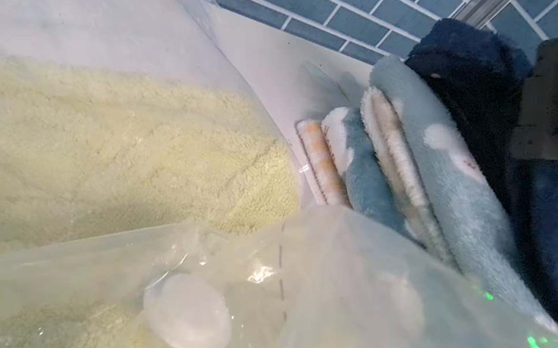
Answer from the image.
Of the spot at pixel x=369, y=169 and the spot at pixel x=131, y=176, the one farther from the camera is the spot at pixel x=369, y=169.
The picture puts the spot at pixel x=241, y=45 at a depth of 18 in.
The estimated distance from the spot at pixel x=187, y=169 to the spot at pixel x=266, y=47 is 11 in.
